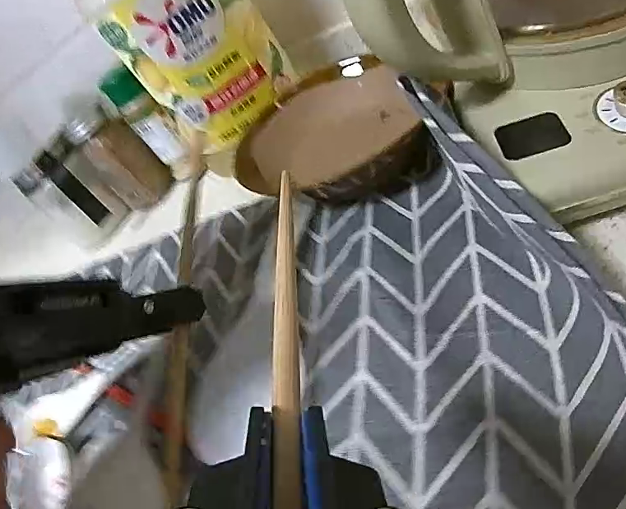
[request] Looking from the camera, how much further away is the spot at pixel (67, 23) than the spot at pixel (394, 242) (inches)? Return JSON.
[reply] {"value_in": 4.6}
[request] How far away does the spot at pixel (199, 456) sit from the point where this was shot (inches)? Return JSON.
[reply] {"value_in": 8.9}
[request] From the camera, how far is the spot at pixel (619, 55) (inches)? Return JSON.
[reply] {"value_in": 7.7}
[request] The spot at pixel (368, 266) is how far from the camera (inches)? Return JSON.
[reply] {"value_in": 10.0}
